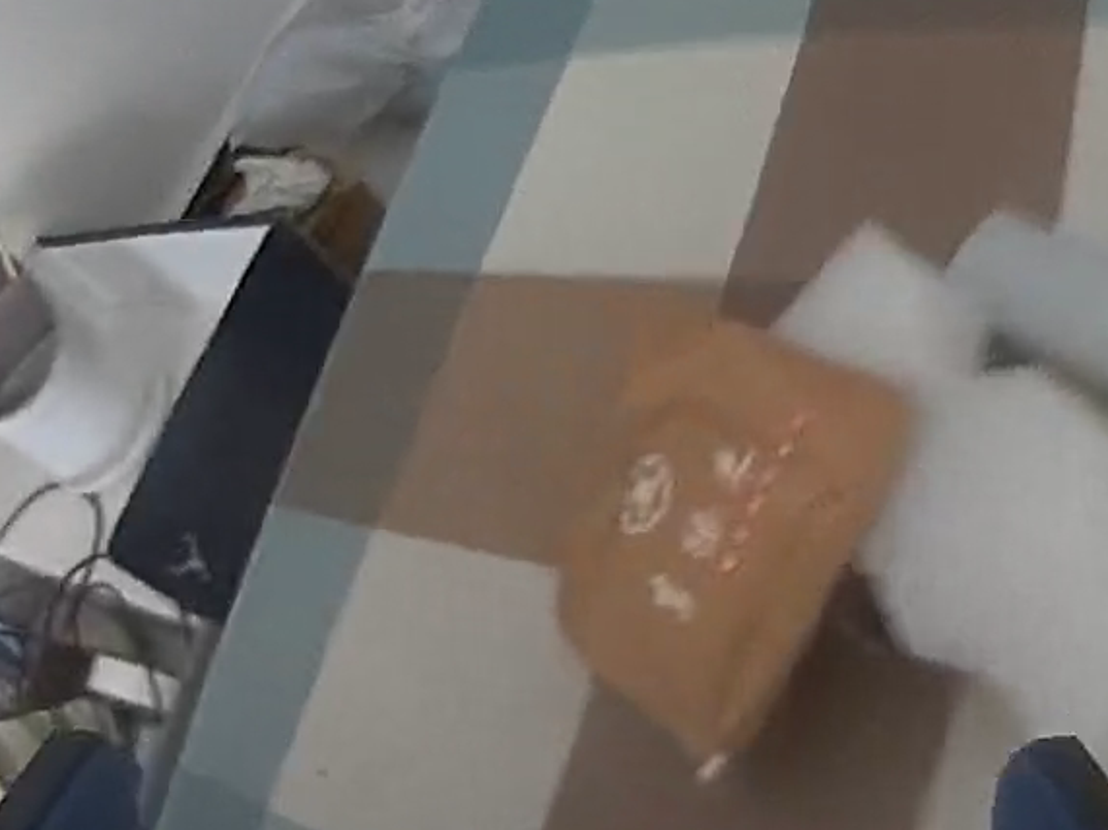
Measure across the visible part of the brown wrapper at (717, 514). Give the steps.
Physical size ≈ 6.1 cm
Edge pixels: (626, 697), (799, 352)
Apparent size = √((799 − 626)² + (697 − 352)²) = 386 px
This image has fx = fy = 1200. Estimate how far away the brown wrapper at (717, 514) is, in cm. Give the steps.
Distance from the camera = focal length × physical size ÷ apparent size = 1200 × 6.1 ÷ 386 = 19.0 cm
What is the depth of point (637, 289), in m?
0.24
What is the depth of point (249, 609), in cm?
25.8
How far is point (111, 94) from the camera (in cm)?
98.2
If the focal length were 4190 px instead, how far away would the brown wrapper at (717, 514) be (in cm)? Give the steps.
Distance from the camera = focal length × physical size ÷ apparent size = 4190 × 6.1 ÷ 386 = 66.2 cm
